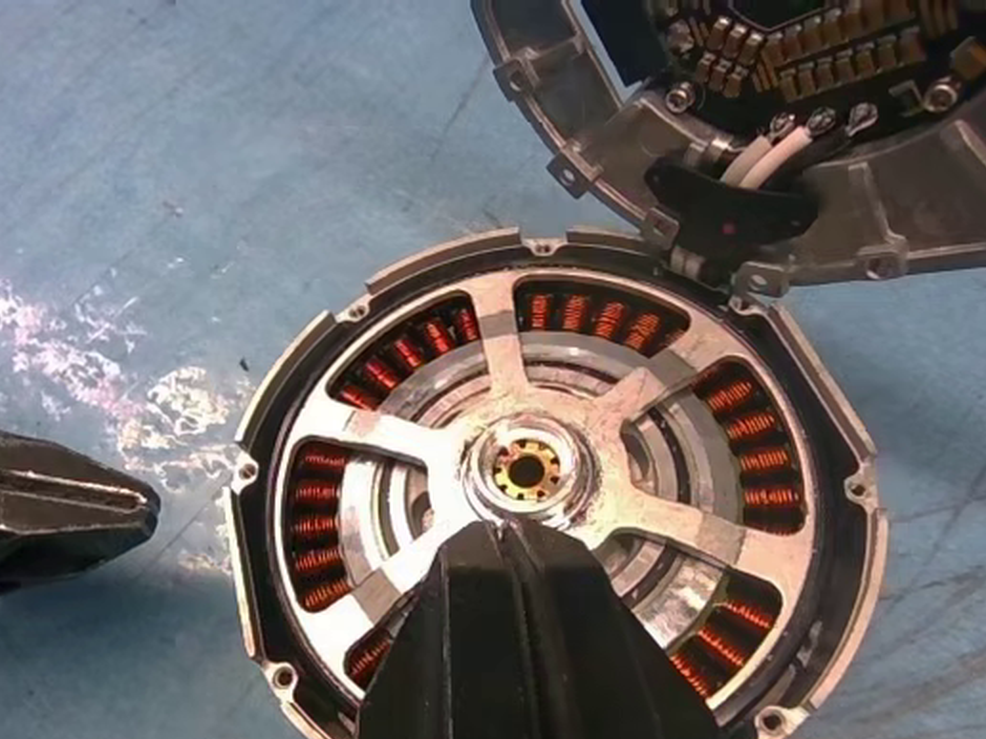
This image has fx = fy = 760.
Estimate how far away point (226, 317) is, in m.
0.186
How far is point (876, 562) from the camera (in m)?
0.098
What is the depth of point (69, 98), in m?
0.239
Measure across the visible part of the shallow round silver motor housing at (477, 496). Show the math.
Physical size ≈ 9.2 cm
Edge pixels: (228, 492), (876, 504)
Apparent size = √((876 − 228)² + (504 − 492)²) = 648 px
